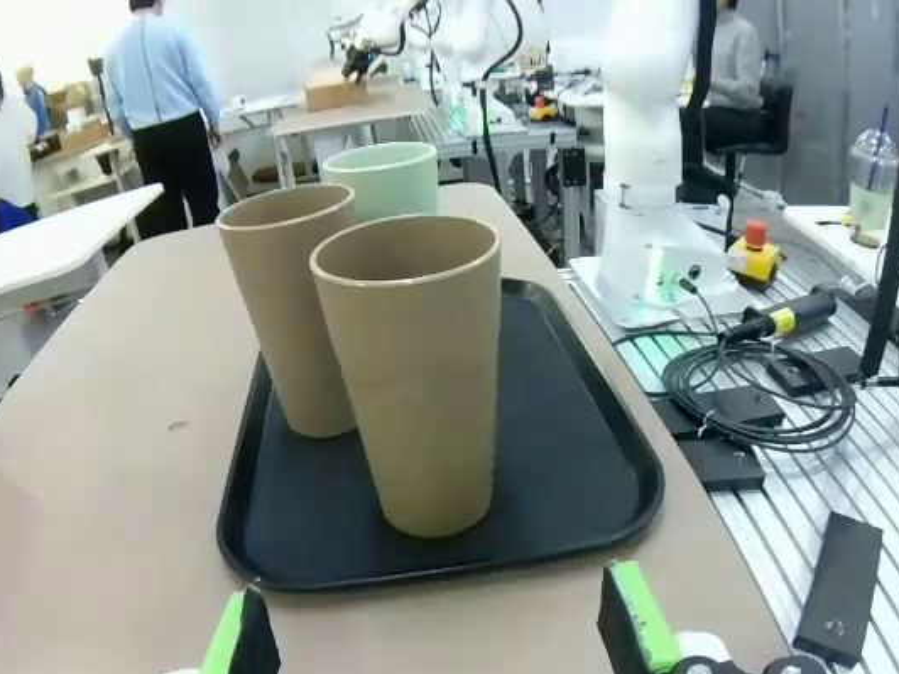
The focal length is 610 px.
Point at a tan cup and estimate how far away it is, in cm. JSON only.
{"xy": [408, 286], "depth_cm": 23.5}
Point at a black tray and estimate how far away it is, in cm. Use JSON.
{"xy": [303, 527], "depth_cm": 35.6}
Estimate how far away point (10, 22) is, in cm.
374.2
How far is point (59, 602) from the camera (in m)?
0.328
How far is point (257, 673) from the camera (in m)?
0.120
